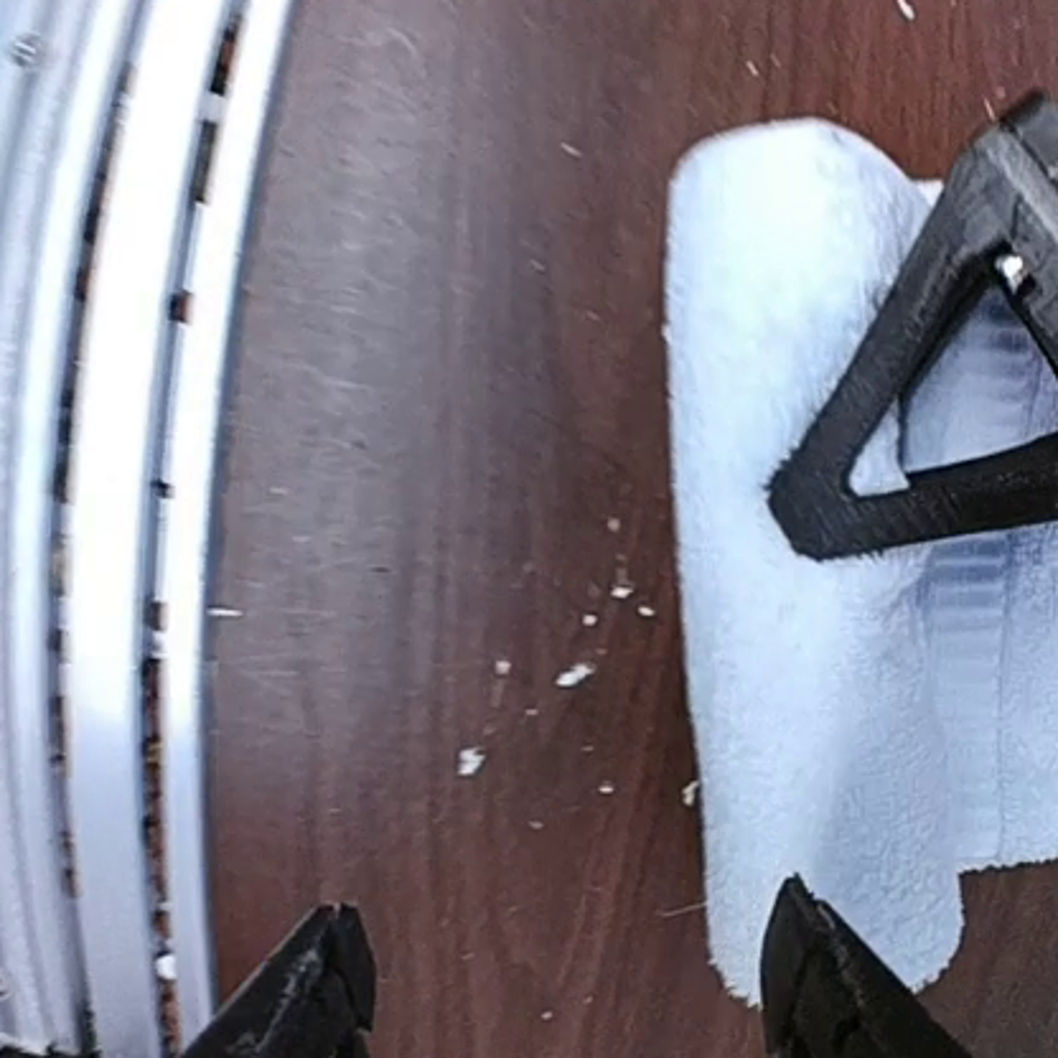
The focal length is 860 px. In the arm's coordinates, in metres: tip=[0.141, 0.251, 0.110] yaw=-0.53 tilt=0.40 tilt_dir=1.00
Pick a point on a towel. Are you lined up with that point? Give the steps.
Towel: pixel (919, 715)
Spot straight below the gripper: (562, 715)
Error right in the image ≈ 0.077 m
Error up in the image ≈ 0.002 m
Image right, in the arm's axes = (cos(yaw), sin(yaw)) = (cos(-0.53), sin(-0.53)) = (0.863, -0.506)
Image up, in the arm's axes = (-sin(yaw), cos(yaw)) = (0.506, 0.863)
Move = error right × image right + error up × image up = 0.077 × (0.863, -0.506) + 0.002 × (0.506, 0.863) = (0.067, -0.037) m
Goal = tip + move = (0.141, 0.251) + (0.067, -0.037) = (0.208, 0.214) m
Distance to move = √(0.067² + (-0.037)²) = 0.077 m
Lined up (within 0.02 m)? 0.077 ≥ 0.02, so no
